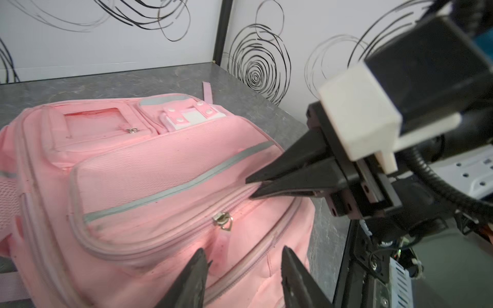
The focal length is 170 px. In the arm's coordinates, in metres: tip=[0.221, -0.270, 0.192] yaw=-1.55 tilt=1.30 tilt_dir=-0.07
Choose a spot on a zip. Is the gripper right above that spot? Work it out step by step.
Zip: pixel (250, 260)
Where the gripper would land: (221, 281)
Error right in the image ~ 0.023 m
Error up in the image ~ 0.016 m
Image right, in the arm's axes = (cos(yaw), sin(yaw)) = (cos(-1.55), sin(-1.55)) = (0.021, -1.000)
Image up, in the arm's axes = (-sin(yaw), cos(yaw)) = (1.000, 0.021)
Move = error right * image right + error up * image up = 0.023 * (0.021, -1.000) + 0.016 * (1.000, 0.021) = (0.016, -0.023) m
New position = tip + move = (0.221, -0.270) + (0.016, -0.023) = (0.237, -0.293) m
Distance to move = sqrt(0.016**2 + (-0.023)**2) = 0.028 m
Lined up (within 0.02 m)? 0.028 >= 0.02, so no
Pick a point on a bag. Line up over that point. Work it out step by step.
Bag: pixel (124, 188)
Where the gripper would land: (221, 281)
Error right in the image ~ -0.096 m
Error up in the image ~ 0.064 m
Image right, in the arm's axes = (cos(yaw), sin(yaw)) = (cos(-1.55), sin(-1.55)) = (0.021, -1.000)
Image up, in the arm's axes = (-sin(yaw), cos(yaw)) = (1.000, 0.021)
Move = error right * image right + error up * image up = -0.096 * (0.021, -1.000) + 0.064 * (1.000, 0.021) = (0.062, 0.097) m
New position = tip + move = (0.221, -0.270) + (0.062, 0.097) = (0.283, -0.173) m
Distance to move = sqrt(0.062**2 + 0.097**2) = 0.115 m
Lined up before moving (within 0.02 m)? 0.115 >= 0.02, so no
